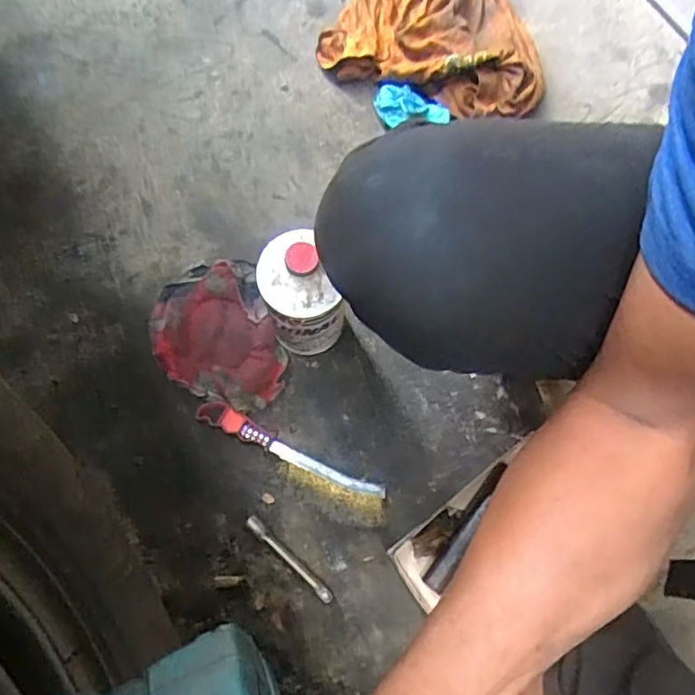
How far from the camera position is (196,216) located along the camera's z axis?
29.55 inches

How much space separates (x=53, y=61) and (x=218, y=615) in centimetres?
74.1

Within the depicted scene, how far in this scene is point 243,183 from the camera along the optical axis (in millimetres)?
767

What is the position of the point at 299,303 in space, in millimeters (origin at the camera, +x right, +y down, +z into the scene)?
(-44, -40, 545)

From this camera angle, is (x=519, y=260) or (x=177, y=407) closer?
(x=519, y=260)

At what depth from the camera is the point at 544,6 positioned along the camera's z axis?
85.1cm

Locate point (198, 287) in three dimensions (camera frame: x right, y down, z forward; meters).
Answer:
(-0.181, -0.072, 0.725)

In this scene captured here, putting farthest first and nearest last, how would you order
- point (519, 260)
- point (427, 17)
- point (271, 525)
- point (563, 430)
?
1. point (427, 17)
2. point (271, 525)
3. point (563, 430)
4. point (519, 260)

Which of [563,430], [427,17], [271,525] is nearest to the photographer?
[563,430]

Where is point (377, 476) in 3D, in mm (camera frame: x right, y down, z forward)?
(34, 147, 690)

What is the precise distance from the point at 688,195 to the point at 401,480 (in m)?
0.484

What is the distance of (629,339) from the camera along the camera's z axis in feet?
1.012

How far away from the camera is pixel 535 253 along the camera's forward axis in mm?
297

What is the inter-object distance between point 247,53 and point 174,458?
0.543 meters

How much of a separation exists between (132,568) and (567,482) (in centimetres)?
38.3

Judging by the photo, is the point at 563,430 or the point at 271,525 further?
the point at 271,525

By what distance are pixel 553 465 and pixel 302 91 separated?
2.093 ft

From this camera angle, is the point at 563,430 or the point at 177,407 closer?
the point at 563,430

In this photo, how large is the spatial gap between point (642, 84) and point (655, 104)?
0.106 ft

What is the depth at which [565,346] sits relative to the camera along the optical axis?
33.4 centimetres

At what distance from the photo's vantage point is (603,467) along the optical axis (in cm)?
31.7

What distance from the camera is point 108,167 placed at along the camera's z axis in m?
0.764

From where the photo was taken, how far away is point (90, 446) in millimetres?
683
